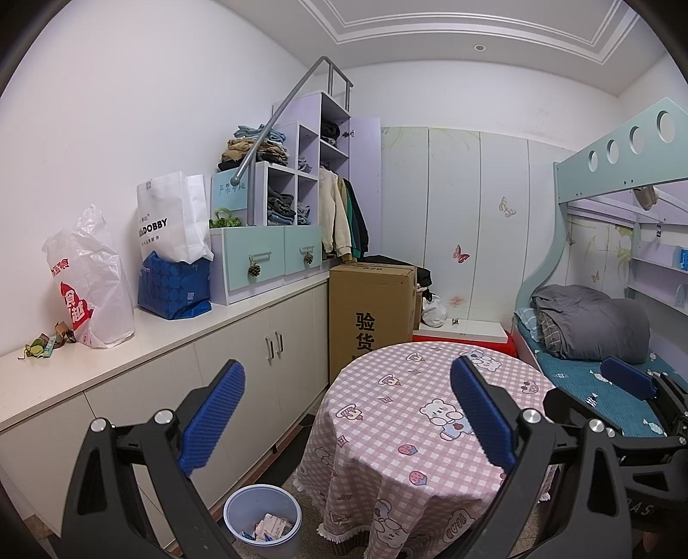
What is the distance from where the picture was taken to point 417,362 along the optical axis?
686 millimetres

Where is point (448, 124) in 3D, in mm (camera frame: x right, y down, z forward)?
(790, -1254, 1652)

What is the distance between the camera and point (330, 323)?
4.925 ft

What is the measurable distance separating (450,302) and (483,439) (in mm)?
1996

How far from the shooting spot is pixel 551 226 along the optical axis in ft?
4.938

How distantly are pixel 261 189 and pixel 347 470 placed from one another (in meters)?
1.075

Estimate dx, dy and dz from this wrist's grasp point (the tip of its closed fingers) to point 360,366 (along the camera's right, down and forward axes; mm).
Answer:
(39, 174, 542)

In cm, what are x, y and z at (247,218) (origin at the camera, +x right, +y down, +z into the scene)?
(-42.0, -29.4, 105.1)

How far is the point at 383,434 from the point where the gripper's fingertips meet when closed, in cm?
37.5

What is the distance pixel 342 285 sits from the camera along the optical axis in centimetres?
142.5

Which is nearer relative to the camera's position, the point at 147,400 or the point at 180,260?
the point at 147,400

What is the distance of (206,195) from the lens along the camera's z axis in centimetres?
115.4

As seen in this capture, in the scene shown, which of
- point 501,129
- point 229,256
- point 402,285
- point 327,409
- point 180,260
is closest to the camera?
point 327,409

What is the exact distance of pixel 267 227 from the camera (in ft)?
3.586

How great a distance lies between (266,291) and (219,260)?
0.962 feet

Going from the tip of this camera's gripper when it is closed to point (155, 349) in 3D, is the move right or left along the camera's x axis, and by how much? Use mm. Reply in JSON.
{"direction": "left", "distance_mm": 492}

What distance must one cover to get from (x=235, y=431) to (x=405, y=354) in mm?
692

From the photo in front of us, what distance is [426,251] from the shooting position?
191.3cm

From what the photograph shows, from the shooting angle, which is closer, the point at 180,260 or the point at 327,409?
the point at 327,409

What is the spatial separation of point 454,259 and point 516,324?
0.699 meters

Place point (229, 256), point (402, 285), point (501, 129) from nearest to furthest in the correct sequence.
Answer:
point (229, 256) < point (402, 285) < point (501, 129)

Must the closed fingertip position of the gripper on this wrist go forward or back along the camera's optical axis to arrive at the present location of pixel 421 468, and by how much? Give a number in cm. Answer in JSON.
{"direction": "forward", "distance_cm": 20.3}

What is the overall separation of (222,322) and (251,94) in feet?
4.653

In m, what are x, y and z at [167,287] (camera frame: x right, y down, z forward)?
(-0.596, 0.001, 0.742)

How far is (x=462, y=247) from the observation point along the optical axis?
5.947 feet

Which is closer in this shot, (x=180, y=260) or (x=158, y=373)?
(x=158, y=373)

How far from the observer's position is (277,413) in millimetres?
1103
